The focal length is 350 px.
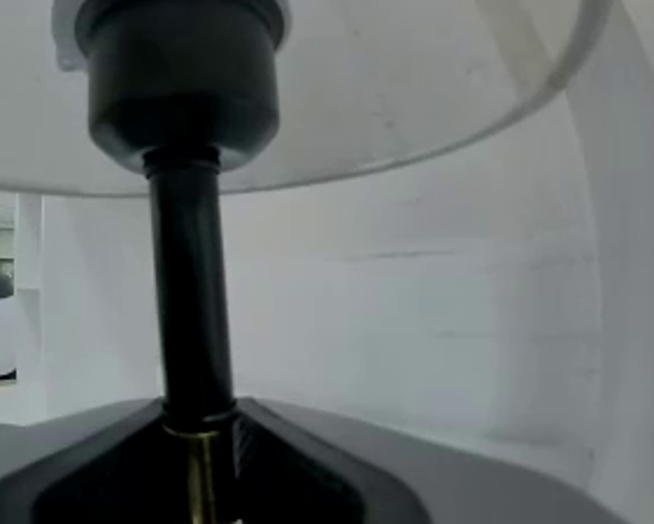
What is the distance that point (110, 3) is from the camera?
0.070 m

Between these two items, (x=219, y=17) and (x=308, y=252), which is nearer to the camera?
(x=219, y=17)

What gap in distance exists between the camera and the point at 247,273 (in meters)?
0.528

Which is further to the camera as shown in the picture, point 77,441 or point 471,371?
point 471,371

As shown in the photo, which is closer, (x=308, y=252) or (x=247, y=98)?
(x=247, y=98)

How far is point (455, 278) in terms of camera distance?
37.9cm

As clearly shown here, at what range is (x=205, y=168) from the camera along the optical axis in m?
0.087

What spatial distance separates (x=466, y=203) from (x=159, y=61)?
354mm

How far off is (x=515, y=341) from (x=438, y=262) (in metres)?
0.109

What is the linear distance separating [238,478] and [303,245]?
39.2 centimetres

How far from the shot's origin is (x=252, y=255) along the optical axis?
1.722 feet

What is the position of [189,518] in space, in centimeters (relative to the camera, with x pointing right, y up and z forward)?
(-3.5, -7.9, 8.9)

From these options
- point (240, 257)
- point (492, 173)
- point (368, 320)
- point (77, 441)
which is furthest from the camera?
point (240, 257)

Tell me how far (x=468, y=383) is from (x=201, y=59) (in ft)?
1.251

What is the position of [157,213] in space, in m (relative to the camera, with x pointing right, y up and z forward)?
(-0.043, 0.013, 0.083)

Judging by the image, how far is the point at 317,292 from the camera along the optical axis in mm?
464

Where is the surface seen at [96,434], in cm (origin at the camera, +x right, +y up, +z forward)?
(-5.4, -4.5, 7.1)

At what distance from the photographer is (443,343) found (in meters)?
0.383

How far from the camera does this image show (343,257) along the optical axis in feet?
1.466

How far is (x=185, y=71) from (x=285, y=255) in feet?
1.378

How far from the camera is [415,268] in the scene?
0.402 metres

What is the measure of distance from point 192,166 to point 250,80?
28 millimetres

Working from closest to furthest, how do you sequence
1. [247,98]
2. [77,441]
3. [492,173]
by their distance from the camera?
[77,441], [247,98], [492,173]
